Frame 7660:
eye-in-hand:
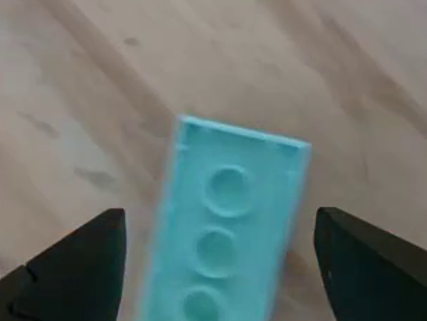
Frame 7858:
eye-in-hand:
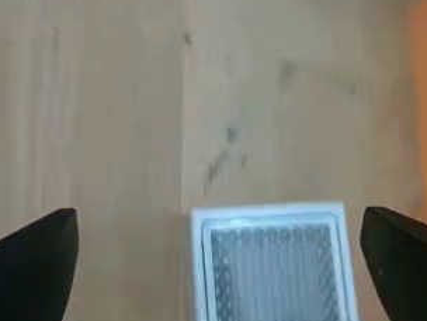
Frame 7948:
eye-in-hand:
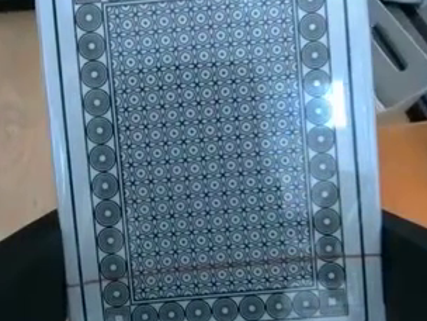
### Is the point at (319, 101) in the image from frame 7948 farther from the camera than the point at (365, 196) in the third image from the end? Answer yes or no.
no

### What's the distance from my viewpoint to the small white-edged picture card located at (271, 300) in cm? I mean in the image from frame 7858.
18.0 cm

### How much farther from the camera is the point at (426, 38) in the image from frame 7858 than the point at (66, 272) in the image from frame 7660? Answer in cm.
15.7 cm

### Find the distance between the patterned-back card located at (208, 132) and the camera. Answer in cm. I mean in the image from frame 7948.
9.4 cm

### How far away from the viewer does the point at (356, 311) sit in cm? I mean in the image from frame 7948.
9.7 cm

